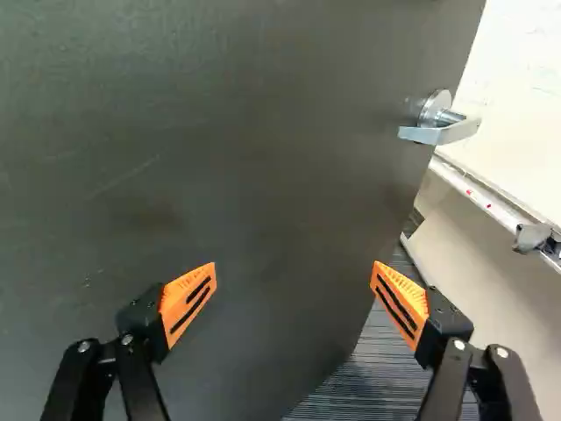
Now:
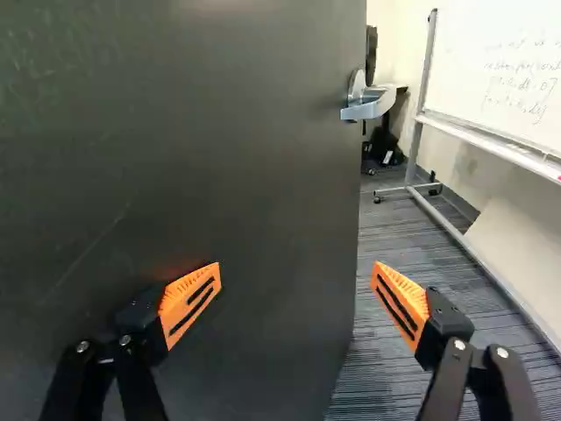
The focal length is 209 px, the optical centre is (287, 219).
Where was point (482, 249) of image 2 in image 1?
[419, 251]
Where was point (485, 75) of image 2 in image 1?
hidden
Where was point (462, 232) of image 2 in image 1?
[407, 238]
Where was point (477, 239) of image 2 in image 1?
[417, 242]
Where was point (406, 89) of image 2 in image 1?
hidden
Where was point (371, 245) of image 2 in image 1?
hidden
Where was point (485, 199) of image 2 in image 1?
[430, 209]
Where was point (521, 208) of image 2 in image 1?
[451, 218]
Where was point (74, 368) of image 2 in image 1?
on the gripper
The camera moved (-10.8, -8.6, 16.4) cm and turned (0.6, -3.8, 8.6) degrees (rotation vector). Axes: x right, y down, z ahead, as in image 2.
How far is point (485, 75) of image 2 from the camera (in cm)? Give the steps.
Same point in image 1: hidden, so can't triangulate
Depth by eye: about 92.1 cm
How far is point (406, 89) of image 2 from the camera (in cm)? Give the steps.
Same point in image 1: hidden, so can't triangulate
Depth by eye: about 215.4 cm
